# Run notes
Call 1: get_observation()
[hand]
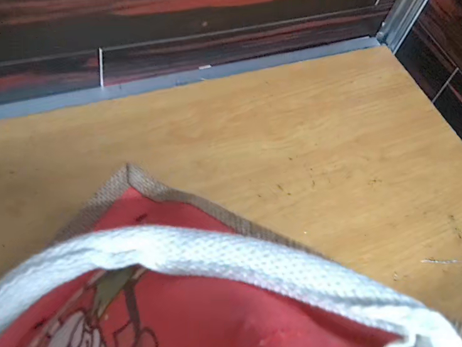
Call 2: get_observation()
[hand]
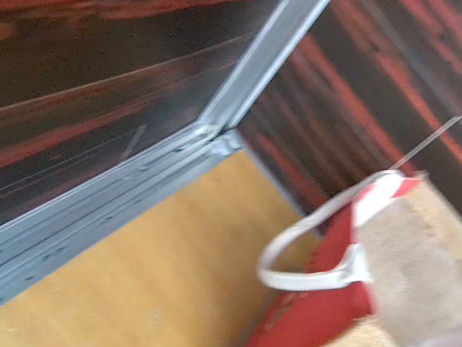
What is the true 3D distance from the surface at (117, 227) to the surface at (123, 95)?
Around 14.2 cm
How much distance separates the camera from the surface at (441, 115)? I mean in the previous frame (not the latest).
Around 64.7 cm
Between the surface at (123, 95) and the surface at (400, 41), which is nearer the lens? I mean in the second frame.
The surface at (123, 95)
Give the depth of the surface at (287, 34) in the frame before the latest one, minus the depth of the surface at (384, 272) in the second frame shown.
16.4 cm
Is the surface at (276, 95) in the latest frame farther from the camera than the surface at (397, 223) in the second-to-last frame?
Yes
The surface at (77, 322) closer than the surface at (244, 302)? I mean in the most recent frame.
Yes
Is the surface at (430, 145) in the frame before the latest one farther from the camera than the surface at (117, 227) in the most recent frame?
Yes
